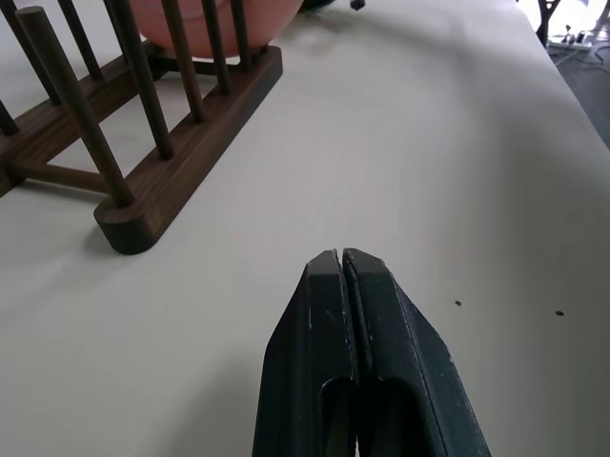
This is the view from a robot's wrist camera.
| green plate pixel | not visible |
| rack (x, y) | (x=182, y=162) |
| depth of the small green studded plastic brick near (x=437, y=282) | no small green studded plastic brick in this image |
